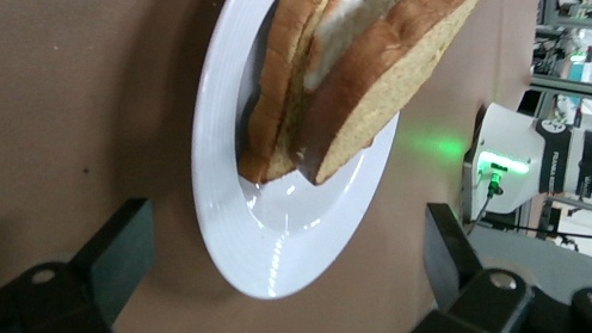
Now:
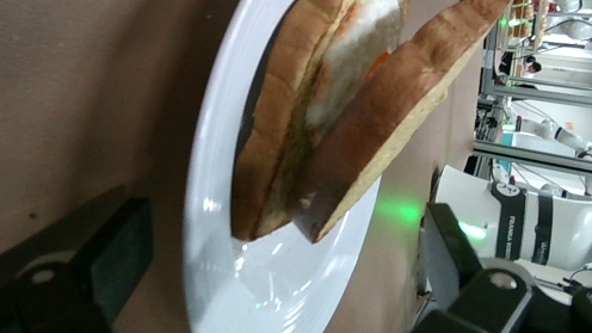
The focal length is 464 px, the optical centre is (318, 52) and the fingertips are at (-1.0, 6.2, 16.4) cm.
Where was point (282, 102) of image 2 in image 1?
[280, 72]
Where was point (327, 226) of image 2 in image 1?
[323, 173]
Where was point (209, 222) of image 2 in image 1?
[218, 178]
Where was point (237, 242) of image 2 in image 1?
[251, 186]
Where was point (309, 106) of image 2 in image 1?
[305, 74]
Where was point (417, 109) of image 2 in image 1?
[387, 78]
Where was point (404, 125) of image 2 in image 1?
[377, 92]
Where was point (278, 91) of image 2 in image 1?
[277, 63]
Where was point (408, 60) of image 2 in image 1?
[375, 39]
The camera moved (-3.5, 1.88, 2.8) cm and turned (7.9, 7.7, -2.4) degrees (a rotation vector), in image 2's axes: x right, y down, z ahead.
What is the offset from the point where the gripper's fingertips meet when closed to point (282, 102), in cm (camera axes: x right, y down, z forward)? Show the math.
Match in image 1: (280, 72)
Lens distortion: small
Corrected for the turn = (280, 72) rotated by (-7.9, -7.7, 2.4) degrees = (213, 135)
Parallax in x = 213 − 282 = -69 px
Pixels from centre = 213 − 318 = -105 px
Depth = (focal length × move right − pixels from centre × move ahead) / parallax = (464 × (-3.5) − (-105) × 2.8) / (-69) = (-1624 − (-294)) / (-69) = -1330 / (-69) = 19.3 cm
Right of the camera = (x − centre x) × depth / focal length = (282 − 318) × 19.3 / 464 = -1.5 cm
Down from the camera = (y − centre y) × depth / focal length = (102 − 52) × 19.3 / 464 = 2.1 cm
From the fingertips = (right, down, depth) − fingertips = (-1.5, 2.1, 19.3) − (-1.0, 6.2, 16.4) = (-0.5, -4.1, 2.9) cm
Between the fingers? no
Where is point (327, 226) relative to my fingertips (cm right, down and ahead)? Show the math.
Match in image 1: (323, 173)
Lens distortion: small
Corrected for the turn = (323, 173) rotated by (-7.9, -7.7, 2.4) degrees = (252, 245)
Parallax in x = 252 − 327 = -75 px
Pixels from centre = 252 − 318 = -66 px
Depth = (focal length × move right − pixels from centre × move ahead) / parallax = (464 × (-3.5) − (-66) × 2.8) / (-75) = (-1624 − (-184.8)) / (-75) = -1439.2 / (-75) = 19.2 cm
Right of the camera = (x − centre x) × depth / focal length = (327 − 318) × 19.2 / 464 = 0.4 cm
Down from the camera = (y − centre y) × depth / focal length = (226 − 52) × 19.2 / 464 = 7.2 cm
From the fingertips = (right, down, depth) − fingertips = (0.4, 7.2, 19.2) − (-1.0, 6.2, 16.4) = (1.4, 1.0, 2.8) cm
Between the fingers? no
